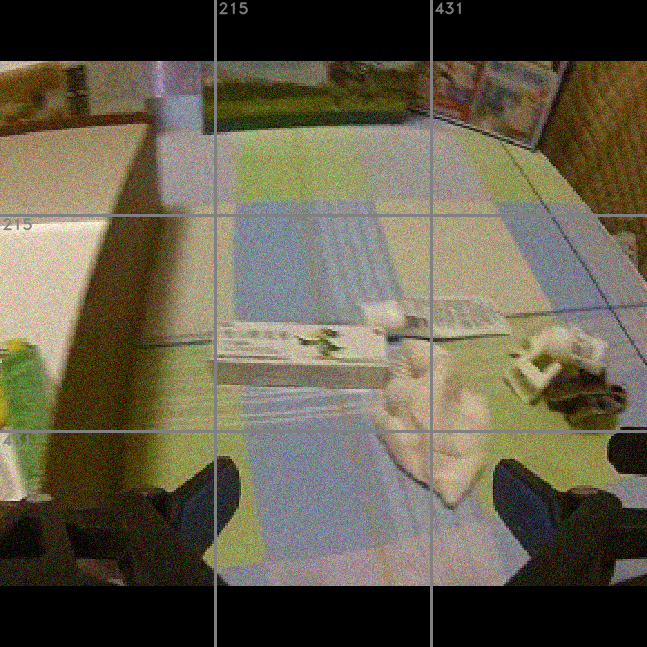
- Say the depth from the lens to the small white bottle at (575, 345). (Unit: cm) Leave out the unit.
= 33.2
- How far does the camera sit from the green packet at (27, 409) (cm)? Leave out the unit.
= 25.1
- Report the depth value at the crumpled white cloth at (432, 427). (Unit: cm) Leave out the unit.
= 28.7
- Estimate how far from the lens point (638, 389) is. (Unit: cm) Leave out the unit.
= 37.3
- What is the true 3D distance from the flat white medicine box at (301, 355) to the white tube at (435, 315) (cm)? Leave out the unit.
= 12.1
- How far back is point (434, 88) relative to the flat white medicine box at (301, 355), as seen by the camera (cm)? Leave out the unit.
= 28.8
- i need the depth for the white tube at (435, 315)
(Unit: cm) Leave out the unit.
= 39.5
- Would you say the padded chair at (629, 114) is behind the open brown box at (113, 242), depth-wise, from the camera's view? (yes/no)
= yes
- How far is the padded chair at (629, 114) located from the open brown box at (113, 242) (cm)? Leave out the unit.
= 84.4
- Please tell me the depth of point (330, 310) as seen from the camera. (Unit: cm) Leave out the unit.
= 40.2
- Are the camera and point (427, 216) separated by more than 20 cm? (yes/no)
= yes
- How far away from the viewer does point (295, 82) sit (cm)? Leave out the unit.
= 54.7
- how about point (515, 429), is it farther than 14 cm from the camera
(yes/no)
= yes
